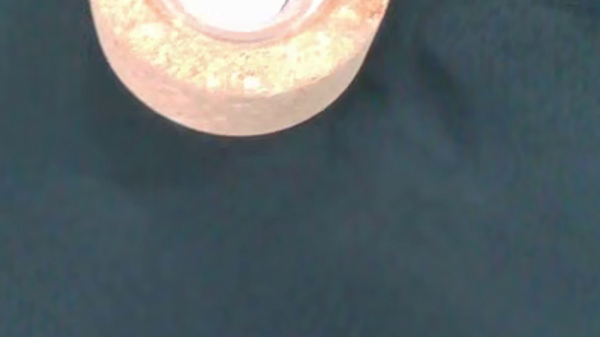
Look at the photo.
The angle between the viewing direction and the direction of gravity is 20°.
